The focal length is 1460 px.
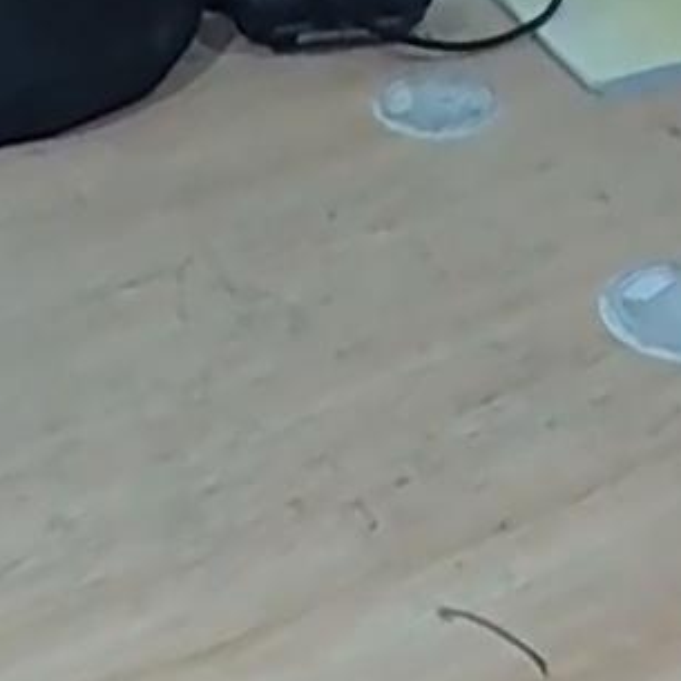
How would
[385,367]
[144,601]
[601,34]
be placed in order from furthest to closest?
1. [601,34]
2. [385,367]
3. [144,601]

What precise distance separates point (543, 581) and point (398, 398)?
0.346 feet

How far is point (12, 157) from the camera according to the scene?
72.5 cm

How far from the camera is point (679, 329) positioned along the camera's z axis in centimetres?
60.6

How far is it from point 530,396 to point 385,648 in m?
0.137

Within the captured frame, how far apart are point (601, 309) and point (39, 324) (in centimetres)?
23.9

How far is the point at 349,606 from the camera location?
500mm

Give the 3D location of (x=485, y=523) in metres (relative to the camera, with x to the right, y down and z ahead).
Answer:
(0.052, 0.066, 0.529)

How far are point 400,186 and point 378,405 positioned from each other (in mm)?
154

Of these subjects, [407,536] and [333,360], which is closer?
[407,536]

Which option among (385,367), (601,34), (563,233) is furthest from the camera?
(601,34)

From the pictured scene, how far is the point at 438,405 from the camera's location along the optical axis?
22.62 inches

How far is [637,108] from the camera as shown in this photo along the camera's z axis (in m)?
0.739

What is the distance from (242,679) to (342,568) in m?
0.057

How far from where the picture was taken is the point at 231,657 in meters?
0.484

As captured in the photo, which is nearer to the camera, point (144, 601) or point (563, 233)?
point (144, 601)

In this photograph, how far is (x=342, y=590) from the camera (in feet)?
1.657

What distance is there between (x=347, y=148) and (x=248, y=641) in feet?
1.003

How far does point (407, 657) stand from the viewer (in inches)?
19.04

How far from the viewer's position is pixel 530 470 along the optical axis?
1.798 feet

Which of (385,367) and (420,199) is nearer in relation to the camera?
(385,367)

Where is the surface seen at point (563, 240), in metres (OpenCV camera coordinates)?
(0.101, -0.046, 0.659)

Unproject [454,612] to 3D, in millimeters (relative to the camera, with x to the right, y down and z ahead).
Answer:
(38, 91, 497)
